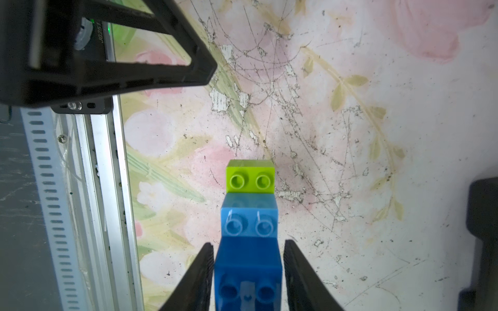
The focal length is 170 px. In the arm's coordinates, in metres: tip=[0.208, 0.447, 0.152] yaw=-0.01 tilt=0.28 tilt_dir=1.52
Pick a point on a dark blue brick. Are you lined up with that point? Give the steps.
Dark blue brick: at (248, 264)
Where the gripper would land: (247, 251)
Error right in the picture ≈ 0.000 m
Error up in the picture ≈ 0.005 m, after correcting for the viewing angle (in raw pixels, the point is below the landing spot)
Picture right, in the arm's axes = (cos(yaw), sin(yaw)) = (cos(-0.01), sin(-0.01)) = (1.000, -0.010)
Picture up, in the arm's axes = (-sin(yaw), cos(yaw)) = (0.010, 1.000)
Move = error right · picture right + error up · picture up = 0.000 · (1.000, -0.010) + 0.005 · (0.010, 1.000) = (0.000, 0.005) m
New position = tip + move = (0.208, 0.447) + (0.000, 0.005) = (0.208, 0.452) m
Length of the move = √(0.000² + 0.005²) = 0.005 m
Lined up (within 0.02 m)? 0.005 < 0.02, so yes
